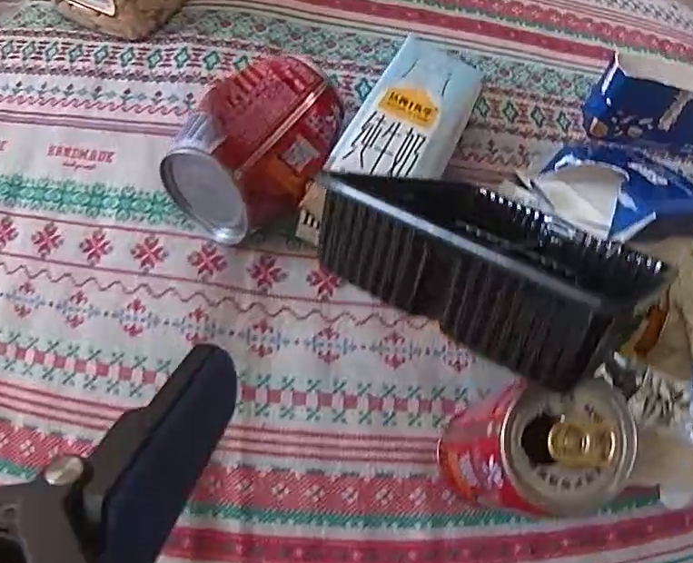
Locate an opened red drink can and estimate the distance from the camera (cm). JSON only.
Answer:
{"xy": [540, 457], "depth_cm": 16.2}

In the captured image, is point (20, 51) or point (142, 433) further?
point (20, 51)

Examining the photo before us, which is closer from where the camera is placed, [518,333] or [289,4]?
[518,333]

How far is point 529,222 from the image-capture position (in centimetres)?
17.6

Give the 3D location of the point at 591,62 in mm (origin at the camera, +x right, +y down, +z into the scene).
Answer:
(165, -149, 333)

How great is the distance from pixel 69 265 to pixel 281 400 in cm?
11.8

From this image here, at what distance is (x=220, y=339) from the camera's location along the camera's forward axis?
0.799ft

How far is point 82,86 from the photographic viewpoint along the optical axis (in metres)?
0.28

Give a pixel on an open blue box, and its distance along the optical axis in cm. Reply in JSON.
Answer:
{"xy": [658, 107], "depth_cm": 27.4}

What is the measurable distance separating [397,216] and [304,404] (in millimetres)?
111

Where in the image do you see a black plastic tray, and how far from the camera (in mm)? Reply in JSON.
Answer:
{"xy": [477, 277], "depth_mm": 152}

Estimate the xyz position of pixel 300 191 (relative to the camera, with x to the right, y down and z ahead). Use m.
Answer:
(-0.022, -0.040, 0.252)

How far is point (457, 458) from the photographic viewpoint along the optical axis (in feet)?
0.67

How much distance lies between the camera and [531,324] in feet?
0.47

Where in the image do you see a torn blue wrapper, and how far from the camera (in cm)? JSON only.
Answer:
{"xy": [631, 193], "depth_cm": 21.7}

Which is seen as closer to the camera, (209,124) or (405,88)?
(209,124)

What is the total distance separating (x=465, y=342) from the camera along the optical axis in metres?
0.16

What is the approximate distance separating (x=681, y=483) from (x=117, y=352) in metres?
0.25

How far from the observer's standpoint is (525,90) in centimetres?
31.7

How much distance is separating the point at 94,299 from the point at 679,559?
1.005 ft

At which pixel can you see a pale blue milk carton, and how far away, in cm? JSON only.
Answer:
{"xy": [410, 123], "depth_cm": 25.3}

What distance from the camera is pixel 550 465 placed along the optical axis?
16.1 cm
